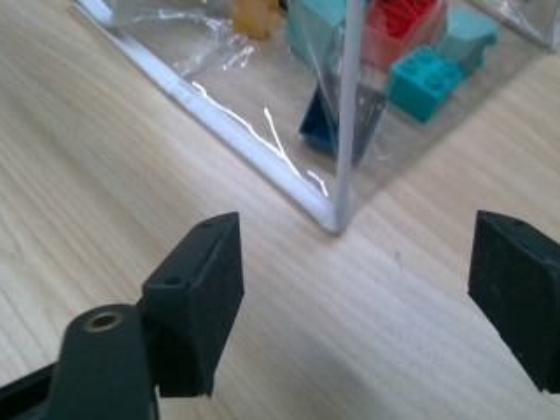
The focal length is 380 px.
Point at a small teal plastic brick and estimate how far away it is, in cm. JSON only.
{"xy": [424, 76], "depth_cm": 20.5}
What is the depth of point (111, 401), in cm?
4.8
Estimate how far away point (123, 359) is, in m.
0.05
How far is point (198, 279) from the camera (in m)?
0.07
